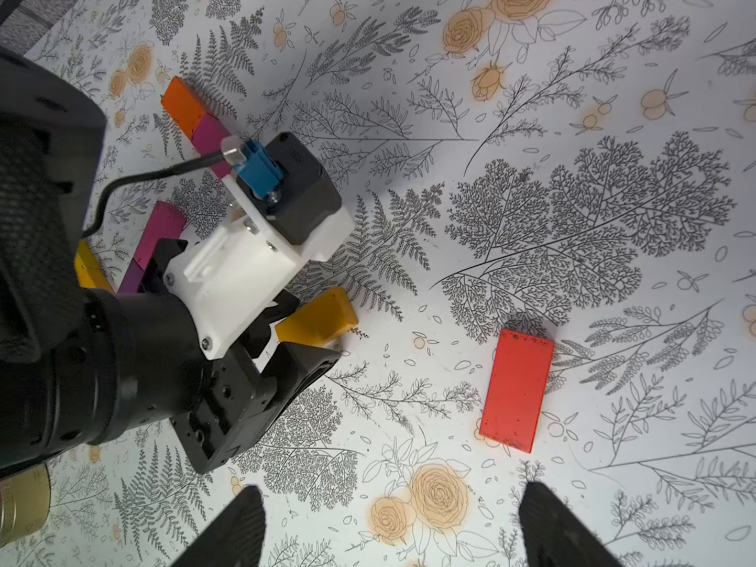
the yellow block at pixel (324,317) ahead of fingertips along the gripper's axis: 15.9 cm.
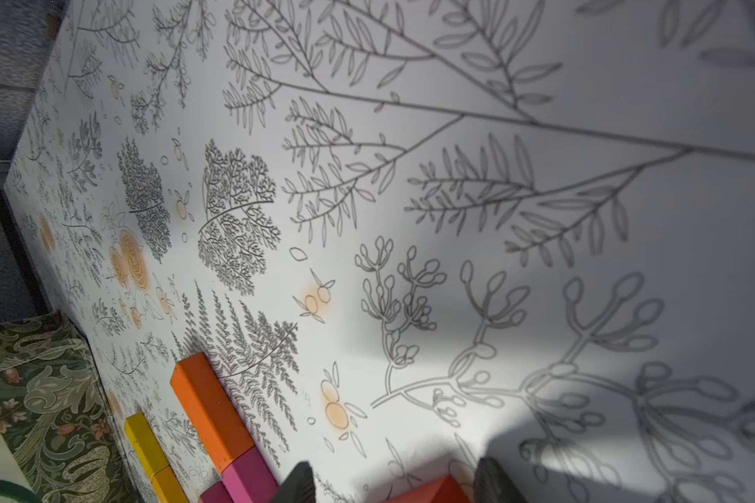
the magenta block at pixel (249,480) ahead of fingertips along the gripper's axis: 5.2 cm.
